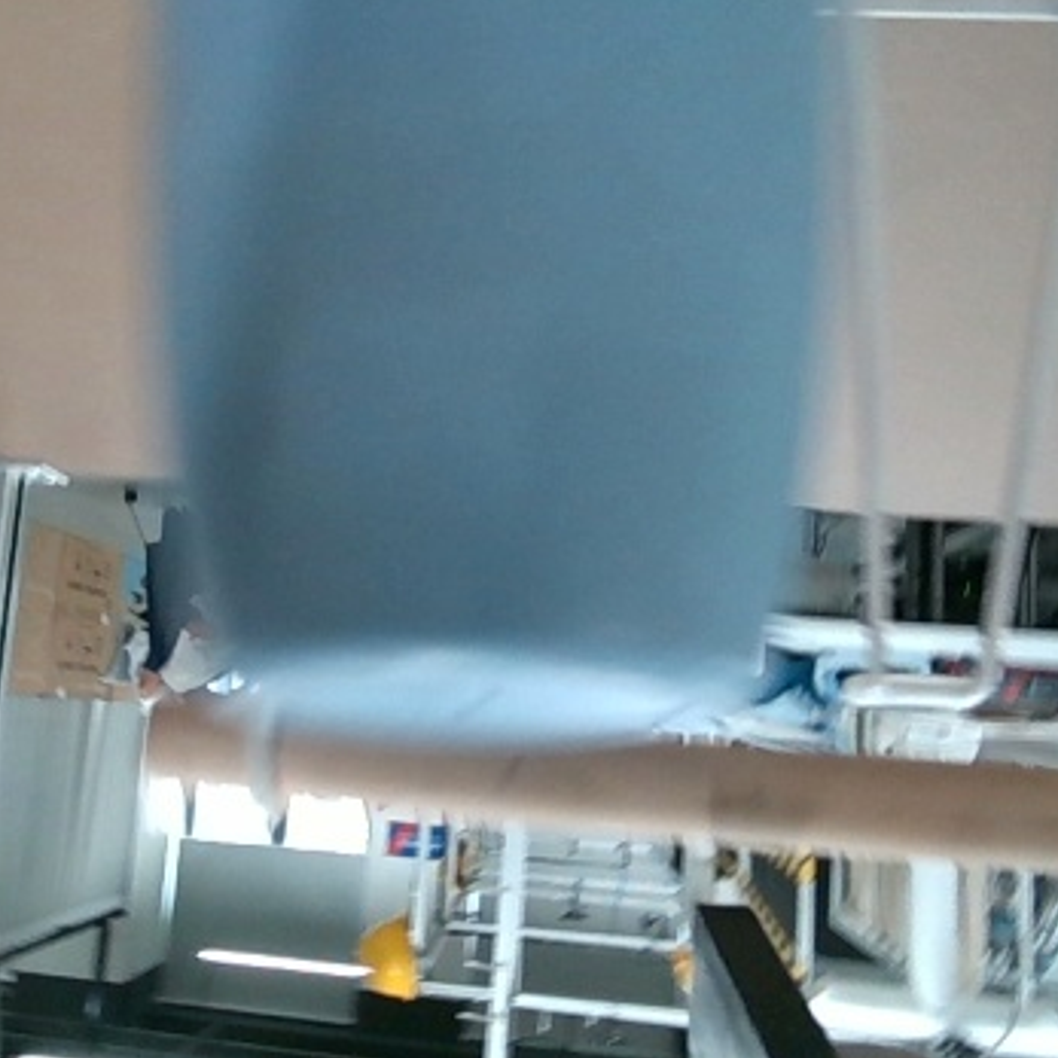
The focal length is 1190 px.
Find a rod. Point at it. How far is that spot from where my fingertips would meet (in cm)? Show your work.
Where the fingertips would meet: at (344, 975), depth ≈ 16.4 cm
Rod: at (958, 809), depth ≈ 15.0 cm
Forward = object depth − fingertip depth = 15.0 − 16.4 = -1.4 cm
Right of the fingertips ≈ 7.9 cm
Down from the fingertips ≈ -2.6 cm
Straight-line distance = √(forward² + right² + down²) = √((-1.4)² + 7.9² + (-2.6)²) = 8.4 cm
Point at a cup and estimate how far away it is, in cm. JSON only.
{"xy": [483, 242], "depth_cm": 10.8}
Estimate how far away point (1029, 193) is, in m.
0.341
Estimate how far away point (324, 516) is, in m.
0.108
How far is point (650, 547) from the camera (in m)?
0.110
